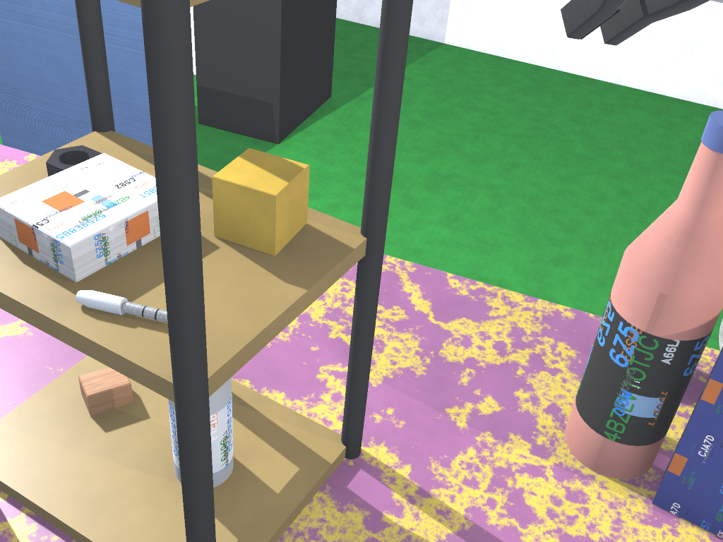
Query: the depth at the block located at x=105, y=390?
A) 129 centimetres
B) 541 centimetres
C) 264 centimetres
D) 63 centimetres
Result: D
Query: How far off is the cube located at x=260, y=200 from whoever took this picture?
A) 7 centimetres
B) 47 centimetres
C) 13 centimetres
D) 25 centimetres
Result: B
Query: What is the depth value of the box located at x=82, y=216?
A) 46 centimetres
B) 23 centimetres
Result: A
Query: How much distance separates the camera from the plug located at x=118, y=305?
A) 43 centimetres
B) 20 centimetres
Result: A
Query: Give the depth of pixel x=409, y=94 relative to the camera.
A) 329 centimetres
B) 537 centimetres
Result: A
